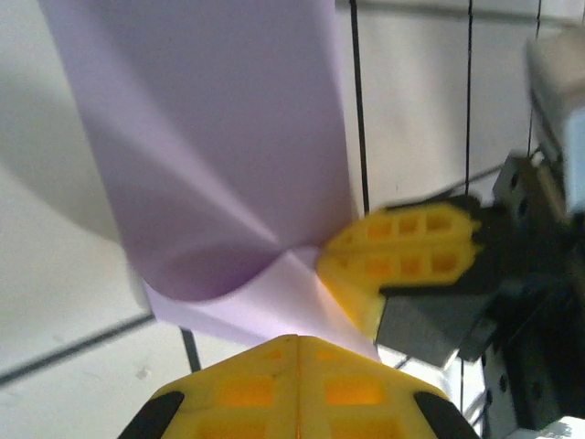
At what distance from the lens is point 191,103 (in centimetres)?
11.9

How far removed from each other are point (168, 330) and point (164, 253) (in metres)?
0.028

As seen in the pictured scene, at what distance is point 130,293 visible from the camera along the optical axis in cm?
11.7

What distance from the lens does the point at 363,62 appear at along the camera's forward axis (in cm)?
16.3

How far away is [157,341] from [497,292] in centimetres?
11.6

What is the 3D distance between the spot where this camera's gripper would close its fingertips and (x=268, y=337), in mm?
65

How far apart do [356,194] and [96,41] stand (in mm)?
120

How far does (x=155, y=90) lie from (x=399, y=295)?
0.345 ft

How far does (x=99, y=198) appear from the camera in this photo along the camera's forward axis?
4.19 inches

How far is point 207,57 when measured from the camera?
0.119 metres

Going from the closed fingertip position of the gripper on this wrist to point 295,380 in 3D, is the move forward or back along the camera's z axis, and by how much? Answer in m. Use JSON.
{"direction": "back", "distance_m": 0.026}

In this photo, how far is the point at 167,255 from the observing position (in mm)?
122

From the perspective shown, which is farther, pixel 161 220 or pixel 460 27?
pixel 460 27

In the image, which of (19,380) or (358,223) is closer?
(19,380)

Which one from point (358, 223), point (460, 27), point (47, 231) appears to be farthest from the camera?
point (460, 27)

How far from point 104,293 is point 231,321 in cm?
5.0

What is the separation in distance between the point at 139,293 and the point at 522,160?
0.525 feet

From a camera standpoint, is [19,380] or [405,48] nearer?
[19,380]

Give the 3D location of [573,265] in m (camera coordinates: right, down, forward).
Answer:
(0.094, 0.015, 0.119)

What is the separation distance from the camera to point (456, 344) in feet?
0.451

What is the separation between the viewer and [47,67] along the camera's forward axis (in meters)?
0.093

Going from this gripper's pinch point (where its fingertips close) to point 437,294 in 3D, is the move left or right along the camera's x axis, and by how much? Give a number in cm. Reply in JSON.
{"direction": "right", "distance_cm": 4.8}

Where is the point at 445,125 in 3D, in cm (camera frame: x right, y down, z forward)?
(9.1, -5.7, 21.2)

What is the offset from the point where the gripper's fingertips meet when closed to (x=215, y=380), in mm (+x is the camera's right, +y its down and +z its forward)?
(-16, -4, -25)

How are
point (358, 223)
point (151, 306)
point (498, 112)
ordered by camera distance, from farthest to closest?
1. point (498, 112)
2. point (358, 223)
3. point (151, 306)

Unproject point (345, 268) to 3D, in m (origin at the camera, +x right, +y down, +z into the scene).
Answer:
(0.022, 0.019, 0.148)

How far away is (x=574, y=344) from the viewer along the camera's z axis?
117 mm
